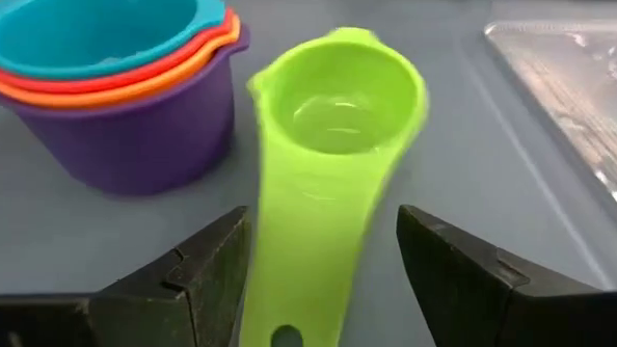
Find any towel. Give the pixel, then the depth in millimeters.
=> Towel not found.
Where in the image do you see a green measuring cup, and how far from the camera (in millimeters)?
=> (x=340, y=105), 163 millimetres
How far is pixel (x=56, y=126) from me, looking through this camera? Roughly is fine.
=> Approx. 100 millimetres.
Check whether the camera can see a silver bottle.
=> No.
